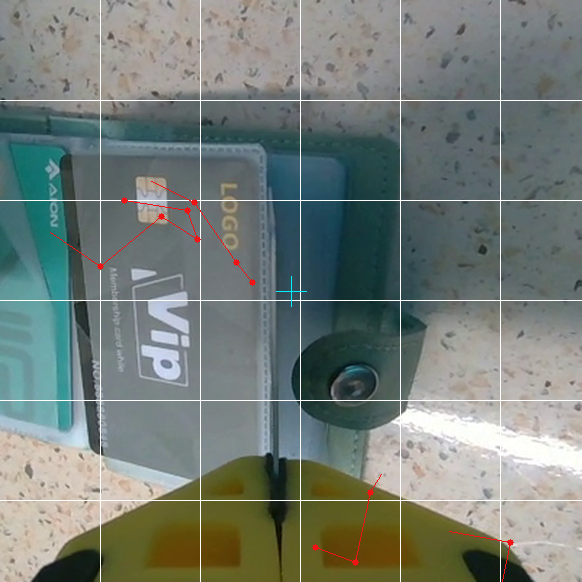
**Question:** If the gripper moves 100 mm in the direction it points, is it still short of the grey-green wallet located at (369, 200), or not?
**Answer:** Nope.

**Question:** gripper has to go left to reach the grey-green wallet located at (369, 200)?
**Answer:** Nope.

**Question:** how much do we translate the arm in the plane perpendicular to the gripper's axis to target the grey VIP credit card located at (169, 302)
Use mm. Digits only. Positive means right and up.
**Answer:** -27, 4

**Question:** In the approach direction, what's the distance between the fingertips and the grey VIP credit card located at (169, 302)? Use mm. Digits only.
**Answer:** 56

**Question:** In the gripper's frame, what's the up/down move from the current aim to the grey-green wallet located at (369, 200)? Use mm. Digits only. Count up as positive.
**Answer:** 29

